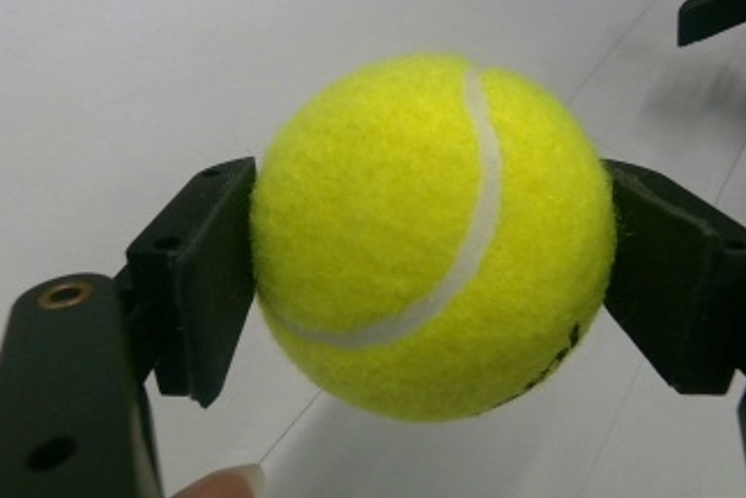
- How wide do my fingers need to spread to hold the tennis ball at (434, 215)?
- 0.066m.
